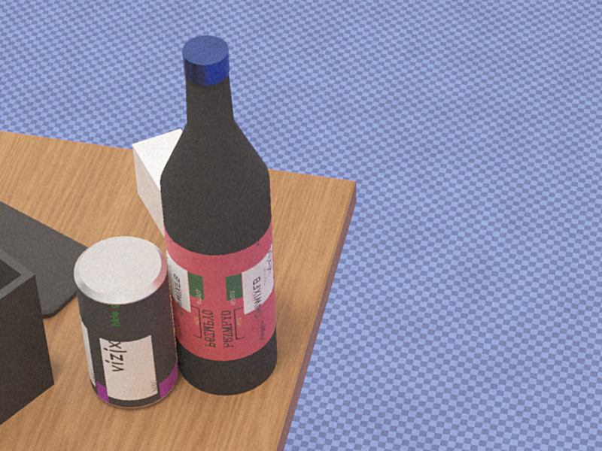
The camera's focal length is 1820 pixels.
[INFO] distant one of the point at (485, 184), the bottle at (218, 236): the point at (485, 184)
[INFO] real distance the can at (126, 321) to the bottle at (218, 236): 0.10 metres
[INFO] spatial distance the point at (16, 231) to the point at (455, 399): 0.98 metres
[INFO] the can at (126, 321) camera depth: 1.28 metres
